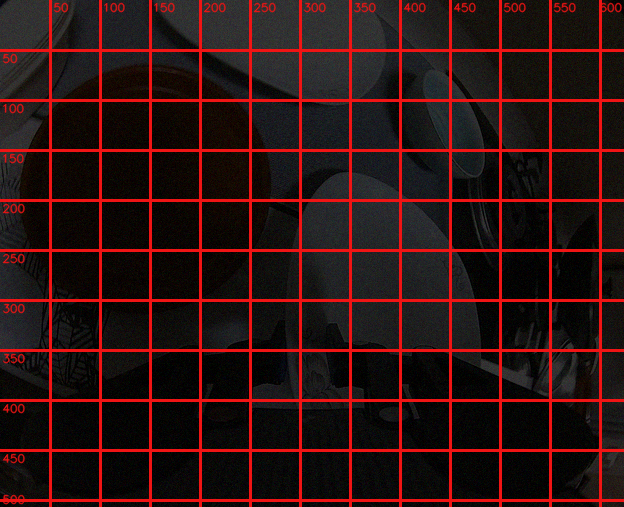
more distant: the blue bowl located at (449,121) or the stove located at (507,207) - The stove
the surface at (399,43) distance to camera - 27 cm
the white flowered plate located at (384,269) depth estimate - 19 cm
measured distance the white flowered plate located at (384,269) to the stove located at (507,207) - 27 cm
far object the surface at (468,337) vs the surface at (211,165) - The surface at (468,337)
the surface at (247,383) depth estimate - 7 cm
